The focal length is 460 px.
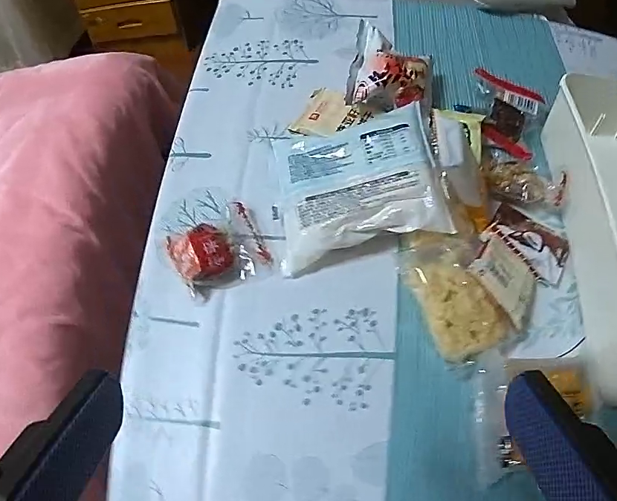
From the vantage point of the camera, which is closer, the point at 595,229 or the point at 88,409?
the point at 88,409

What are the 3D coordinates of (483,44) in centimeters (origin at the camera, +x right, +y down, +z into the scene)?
(22.5, -26.6, 51.8)

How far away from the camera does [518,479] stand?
0.317 meters

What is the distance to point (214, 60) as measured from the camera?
50.6cm

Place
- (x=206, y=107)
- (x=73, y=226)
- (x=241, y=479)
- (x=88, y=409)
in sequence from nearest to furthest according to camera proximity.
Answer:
(x=88, y=409) < (x=241, y=479) < (x=206, y=107) < (x=73, y=226)

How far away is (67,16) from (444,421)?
1616 mm

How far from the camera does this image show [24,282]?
1.742 ft

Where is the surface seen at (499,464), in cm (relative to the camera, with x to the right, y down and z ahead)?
(14.2, 15.9, 29.3)

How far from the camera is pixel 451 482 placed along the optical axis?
0.321 m

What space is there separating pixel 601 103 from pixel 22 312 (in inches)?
29.32

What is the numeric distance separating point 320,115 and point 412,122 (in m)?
0.105

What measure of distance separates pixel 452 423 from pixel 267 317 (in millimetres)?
177

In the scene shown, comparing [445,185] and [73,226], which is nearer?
[445,185]

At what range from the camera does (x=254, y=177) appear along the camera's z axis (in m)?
0.437

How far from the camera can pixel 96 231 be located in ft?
1.988

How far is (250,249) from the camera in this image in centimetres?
40.5

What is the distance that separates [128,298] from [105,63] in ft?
1.300

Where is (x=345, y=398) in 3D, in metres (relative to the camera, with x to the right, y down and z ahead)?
(0.029, 0.118, 0.351)

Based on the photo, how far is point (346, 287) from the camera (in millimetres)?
389

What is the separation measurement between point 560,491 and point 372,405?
0.281 m

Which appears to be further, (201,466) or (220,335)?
(220,335)

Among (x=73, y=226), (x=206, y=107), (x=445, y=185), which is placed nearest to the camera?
(x=445, y=185)

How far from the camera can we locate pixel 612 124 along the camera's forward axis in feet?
1.429
